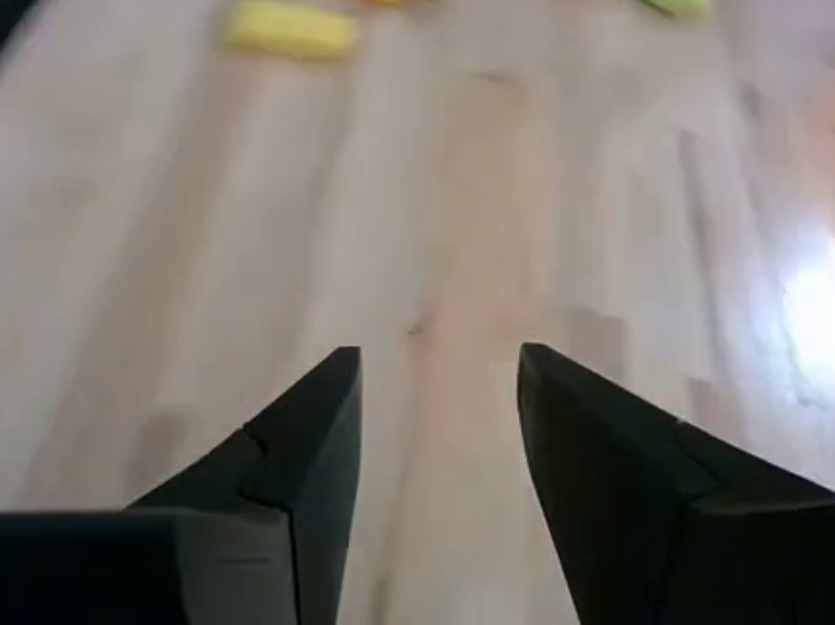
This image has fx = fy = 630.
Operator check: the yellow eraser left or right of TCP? left
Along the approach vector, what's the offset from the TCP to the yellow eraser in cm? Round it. 21
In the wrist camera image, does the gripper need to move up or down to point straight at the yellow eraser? up
